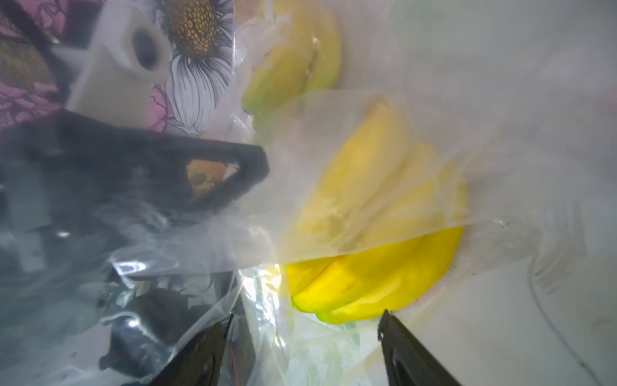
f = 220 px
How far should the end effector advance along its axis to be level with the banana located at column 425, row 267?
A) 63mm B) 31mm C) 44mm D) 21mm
C
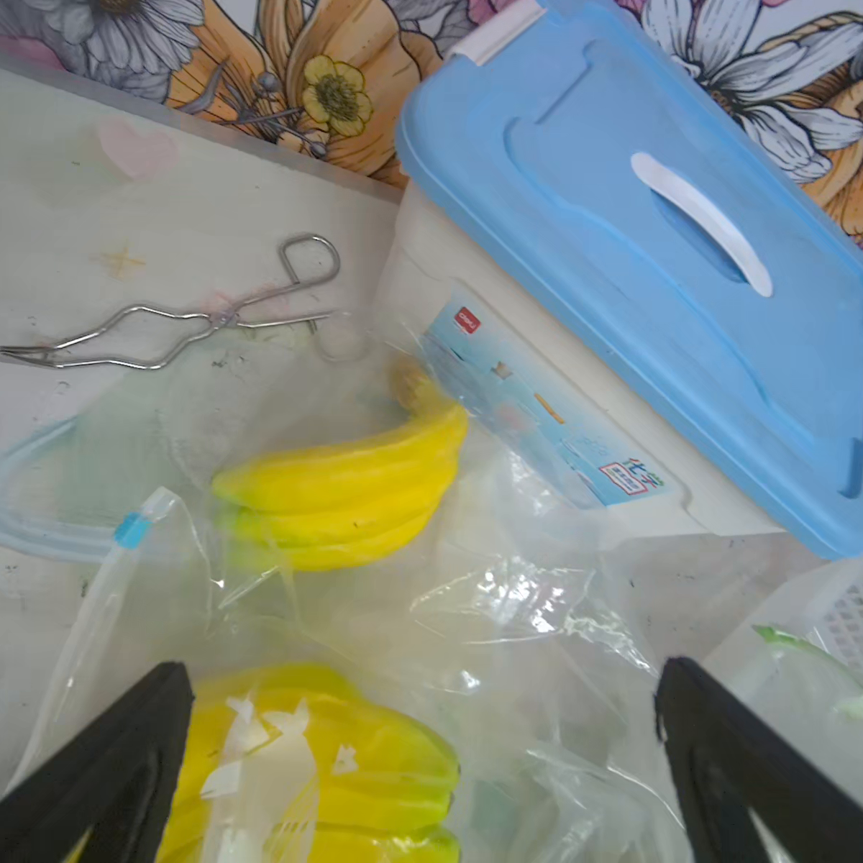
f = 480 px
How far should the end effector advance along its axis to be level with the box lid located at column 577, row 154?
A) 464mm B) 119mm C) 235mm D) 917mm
C
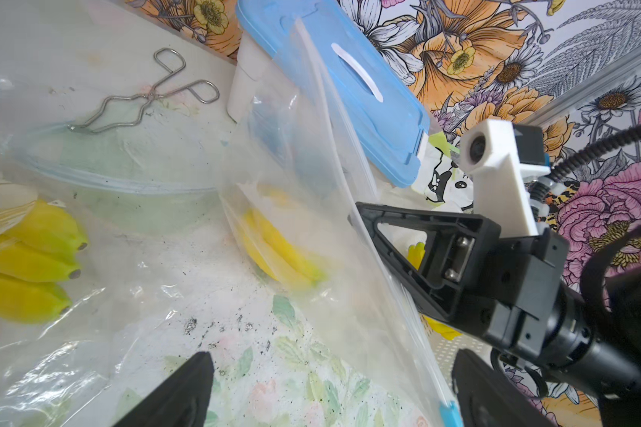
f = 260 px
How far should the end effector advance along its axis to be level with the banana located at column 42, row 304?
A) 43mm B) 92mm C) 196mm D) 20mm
B
